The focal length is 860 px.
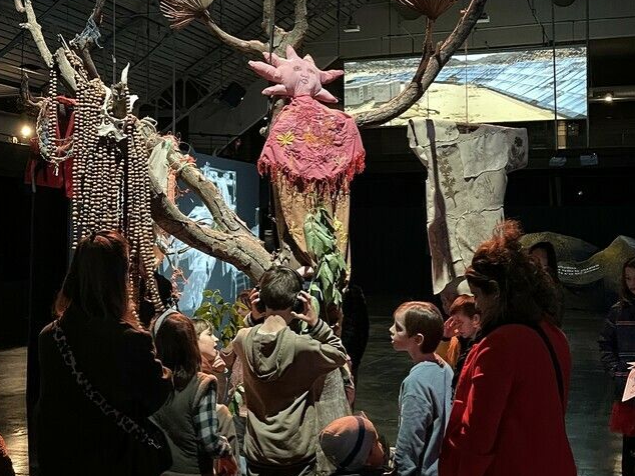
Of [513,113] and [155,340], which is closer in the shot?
[155,340]

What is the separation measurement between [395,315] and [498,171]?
1847 millimetres

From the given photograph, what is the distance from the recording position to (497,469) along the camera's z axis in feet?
6.55

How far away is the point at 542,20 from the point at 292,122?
1090 cm

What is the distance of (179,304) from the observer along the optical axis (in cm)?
771

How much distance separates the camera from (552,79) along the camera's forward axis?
1352cm

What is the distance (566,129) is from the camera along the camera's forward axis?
14001 millimetres

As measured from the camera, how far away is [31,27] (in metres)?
3.94

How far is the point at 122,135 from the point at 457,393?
2011 mm

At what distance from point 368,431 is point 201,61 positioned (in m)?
12.2

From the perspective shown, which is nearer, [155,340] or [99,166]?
[155,340]

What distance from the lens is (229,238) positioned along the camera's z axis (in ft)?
14.4

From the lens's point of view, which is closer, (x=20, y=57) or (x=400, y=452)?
(x=400, y=452)

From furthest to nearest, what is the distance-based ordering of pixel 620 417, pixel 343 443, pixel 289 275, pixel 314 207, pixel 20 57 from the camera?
pixel 20 57
pixel 314 207
pixel 620 417
pixel 289 275
pixel 343 443

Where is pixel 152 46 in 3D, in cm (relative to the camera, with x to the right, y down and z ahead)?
(-244, -284, 1269)

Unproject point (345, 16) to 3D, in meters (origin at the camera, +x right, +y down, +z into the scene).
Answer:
(0.48, -3.86, 14.96)

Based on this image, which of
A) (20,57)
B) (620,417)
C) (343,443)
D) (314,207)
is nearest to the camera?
(343,443)

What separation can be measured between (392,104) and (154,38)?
9191mm

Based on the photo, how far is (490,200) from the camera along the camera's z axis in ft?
14.1

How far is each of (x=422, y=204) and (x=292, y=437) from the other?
12892 millimetres

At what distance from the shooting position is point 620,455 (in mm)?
4985

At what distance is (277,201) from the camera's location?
165 inches

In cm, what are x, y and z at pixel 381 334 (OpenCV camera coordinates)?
(83, 126, 1125)
